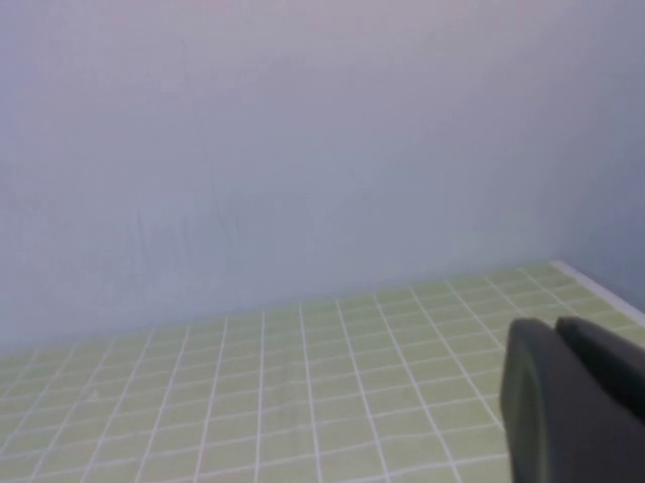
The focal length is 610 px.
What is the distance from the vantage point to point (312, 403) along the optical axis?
0.598 m

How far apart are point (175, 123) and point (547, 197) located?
19.35 inches

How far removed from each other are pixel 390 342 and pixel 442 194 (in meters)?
0.224

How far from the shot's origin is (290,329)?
2.530 ft

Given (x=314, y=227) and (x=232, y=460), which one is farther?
(x=314, y=227)

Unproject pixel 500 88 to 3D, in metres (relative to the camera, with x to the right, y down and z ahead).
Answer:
(0.221, -0.205, 0.756)

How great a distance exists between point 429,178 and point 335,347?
0.257 meters

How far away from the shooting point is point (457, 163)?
2.589ft

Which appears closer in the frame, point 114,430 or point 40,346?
point 114,430

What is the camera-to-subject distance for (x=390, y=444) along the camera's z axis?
518 mm

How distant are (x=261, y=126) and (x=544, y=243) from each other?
16.56 inches

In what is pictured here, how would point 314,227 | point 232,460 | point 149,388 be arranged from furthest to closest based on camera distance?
point 314,227, point 149,388, point 232,460

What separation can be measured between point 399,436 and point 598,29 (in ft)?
1.789

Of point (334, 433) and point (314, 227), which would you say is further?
point (314, 227)

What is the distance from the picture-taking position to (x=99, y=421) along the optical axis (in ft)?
2.038

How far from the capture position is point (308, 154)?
29.99 inches

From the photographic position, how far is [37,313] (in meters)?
0.806

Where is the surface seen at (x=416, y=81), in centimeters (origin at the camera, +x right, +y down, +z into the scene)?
(11.6, -21.0, 74.0)

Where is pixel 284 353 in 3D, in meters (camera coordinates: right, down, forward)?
(-0.042, 0.115, 0.709)

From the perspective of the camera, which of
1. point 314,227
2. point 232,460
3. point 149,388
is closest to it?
point 232,460

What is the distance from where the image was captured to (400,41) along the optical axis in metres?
0.718

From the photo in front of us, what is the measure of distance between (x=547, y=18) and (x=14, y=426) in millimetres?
746

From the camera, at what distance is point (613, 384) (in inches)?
3.58
